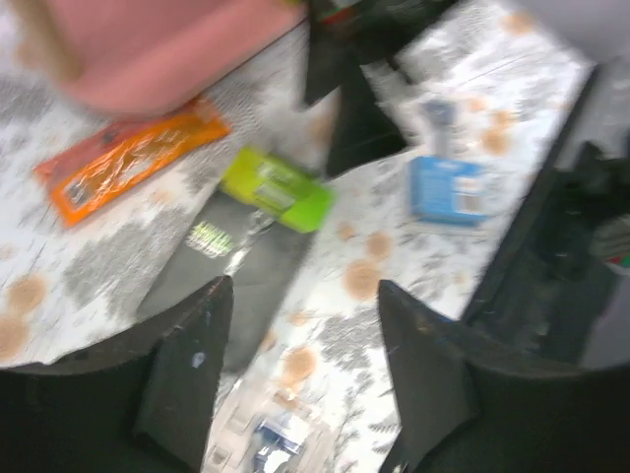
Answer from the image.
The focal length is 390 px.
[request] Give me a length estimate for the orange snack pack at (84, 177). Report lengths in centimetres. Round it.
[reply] It's about 18 cm long.
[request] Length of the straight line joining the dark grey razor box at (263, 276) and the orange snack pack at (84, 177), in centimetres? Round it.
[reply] Roughly 19 cm.
